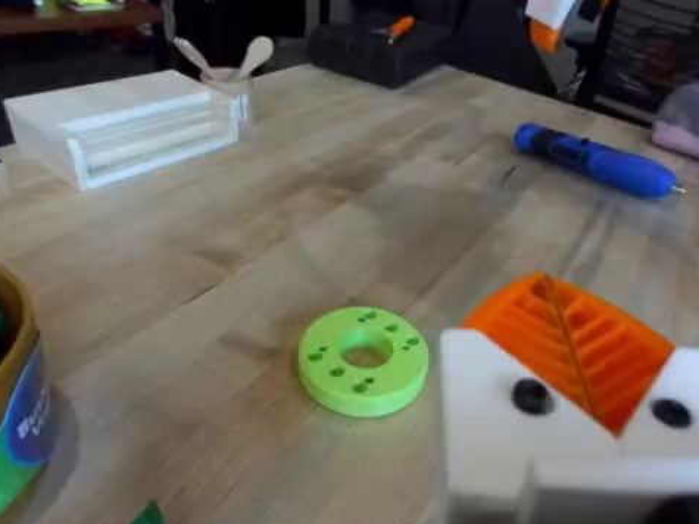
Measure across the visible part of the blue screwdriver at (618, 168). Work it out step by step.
True span ~ 23.5 cm
Endpoints: (515, 134), (684, 191)
Span in the image = sqrt((684 - 515)**2 + (191 - 134)**2) = 178 px
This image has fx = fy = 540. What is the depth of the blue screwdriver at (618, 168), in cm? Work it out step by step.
Depth = focal length * true span / span in the image = 540 * 23.5 / 178 = 71.3 cm
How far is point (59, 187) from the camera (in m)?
0.507
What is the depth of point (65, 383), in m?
0.338
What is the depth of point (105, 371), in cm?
34.9
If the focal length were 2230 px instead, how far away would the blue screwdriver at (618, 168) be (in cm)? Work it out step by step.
Depth = focal length * true span / span in the image = 2230 * 23.5 / 178 = 294.4 cm
